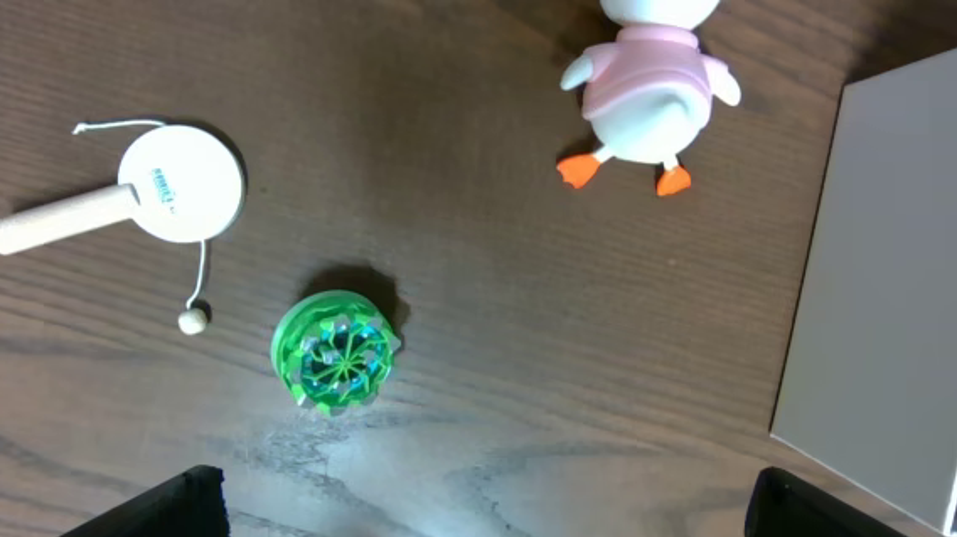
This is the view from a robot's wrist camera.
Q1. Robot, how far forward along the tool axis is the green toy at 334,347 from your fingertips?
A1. 12.6 centimetres

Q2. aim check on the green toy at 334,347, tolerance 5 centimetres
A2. No

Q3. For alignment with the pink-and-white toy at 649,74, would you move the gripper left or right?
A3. Right

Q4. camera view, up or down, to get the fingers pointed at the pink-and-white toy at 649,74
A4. Up

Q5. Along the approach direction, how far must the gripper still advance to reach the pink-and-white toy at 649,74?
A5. 16.7 centimetres

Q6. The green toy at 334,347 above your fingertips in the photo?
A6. Yes

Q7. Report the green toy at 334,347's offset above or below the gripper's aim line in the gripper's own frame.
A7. Down by 4.5 centimetres

